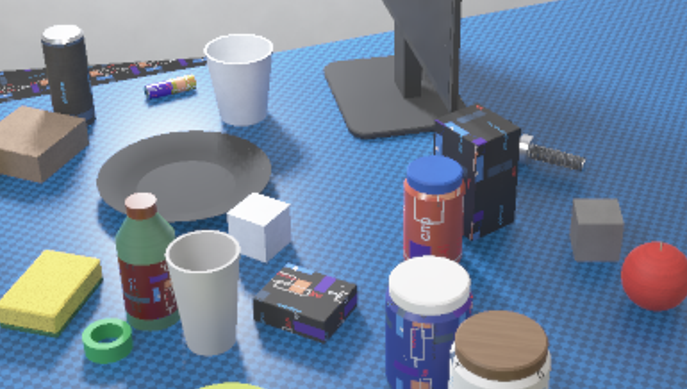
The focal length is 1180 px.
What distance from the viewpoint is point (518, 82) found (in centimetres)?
168.4

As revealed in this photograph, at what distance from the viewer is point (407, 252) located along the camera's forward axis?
130.6 cm

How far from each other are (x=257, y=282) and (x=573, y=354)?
351 millimetres

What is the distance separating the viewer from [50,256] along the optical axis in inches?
51.11

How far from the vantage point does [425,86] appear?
1.658 metres

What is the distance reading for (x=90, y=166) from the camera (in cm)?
151.0

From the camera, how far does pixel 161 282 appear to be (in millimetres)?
1206

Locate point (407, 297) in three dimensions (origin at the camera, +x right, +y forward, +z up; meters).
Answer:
(0.059, 1.074, -0.093)

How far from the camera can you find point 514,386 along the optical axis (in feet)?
3.131

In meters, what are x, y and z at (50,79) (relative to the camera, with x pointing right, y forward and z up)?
(-0.376, 1.546, 0.149)

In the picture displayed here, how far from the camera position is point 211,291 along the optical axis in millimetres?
1147

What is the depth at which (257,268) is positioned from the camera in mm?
1321

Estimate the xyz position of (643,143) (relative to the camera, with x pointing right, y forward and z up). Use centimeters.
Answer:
(39.6, 153.5, 6.7)
